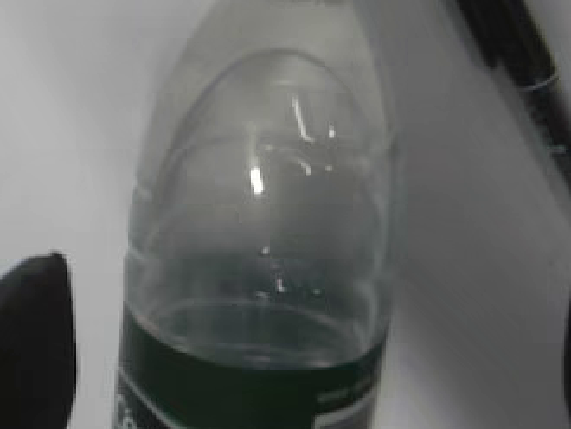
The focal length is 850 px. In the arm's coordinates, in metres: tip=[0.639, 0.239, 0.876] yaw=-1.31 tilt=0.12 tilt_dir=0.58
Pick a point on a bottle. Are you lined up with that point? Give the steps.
Bottle: pixel (262, 224)
Going straight down, the gripper lands at: (323, 203)
Error right in the picture ≈ -0.012 m
Error up in the picture ≈ -0.003 m
Picture right, in the arm's axes = (cos(yaw), sin(yaw)) = (cos(-1.31), sin(-1.31)) = (0.258, -0.966)
Picture up, in the arm's axes = (-sin(yaw), cos(yaw)) = (0.966, 0.258)
Move = error right × picture right + error up × picture up = -0.012 × (0.258, -0.966) + (-0.003) × (0.966, 0.258) = (-0.006, 0.011) m
New position = tip + move = (0.639, 0.239) + (-0.006, 0.011) = (0.633, 0.250) m
Length of the move = √((-0.006)² + 0.011²) = 0.013 m
Lined up (within 0.02 m)? 0.013 < 0.02, so yes
